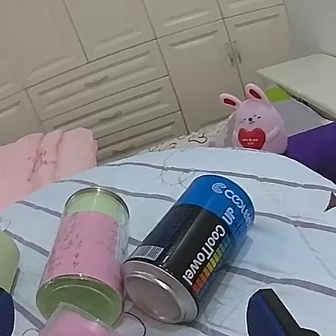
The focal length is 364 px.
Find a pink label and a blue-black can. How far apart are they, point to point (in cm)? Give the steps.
Pink label: at (88, 260), depth ≈ 26.5 cm
Blue-black can: at (190, 246), depth ≈ 24.4 cm
Offset across the image ≈ 7.3 cm
Depth offset = 26.5 − 24.4 = 2.1 cm
Distance = √(offset across the image² + depth offset²) = √(7.3² + 2.1²) = 7.6 cm
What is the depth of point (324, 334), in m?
0.195
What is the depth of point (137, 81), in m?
1.991
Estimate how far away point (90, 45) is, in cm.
188.6
